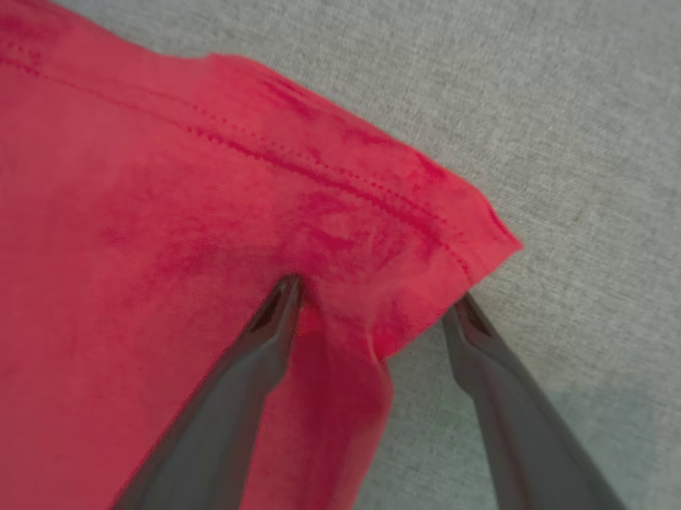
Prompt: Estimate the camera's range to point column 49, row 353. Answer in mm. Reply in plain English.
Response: In camera coordinates, point column 49, row 353 has a depth of 99 millimetres.

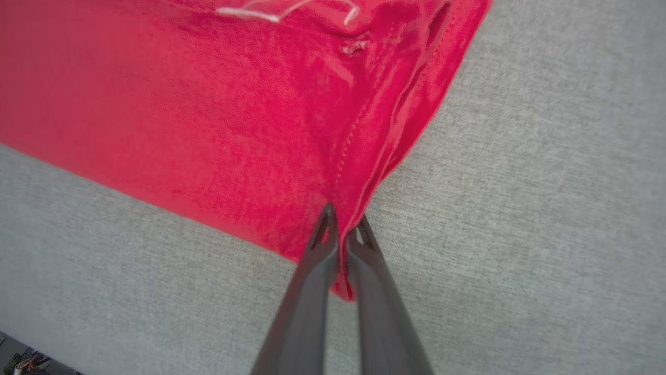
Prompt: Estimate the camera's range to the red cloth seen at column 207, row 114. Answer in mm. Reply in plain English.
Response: In camera coordinates, the red cloth seen at column 207, row 114 has a depth of 110 millimetres.

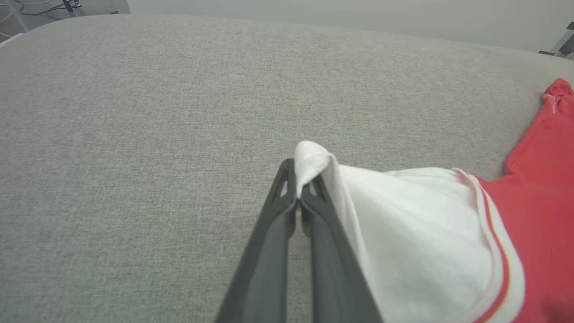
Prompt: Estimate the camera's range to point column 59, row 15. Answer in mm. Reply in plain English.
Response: In camera coordinates, point column 59, row 15 has a depth of 1050 millimetres.

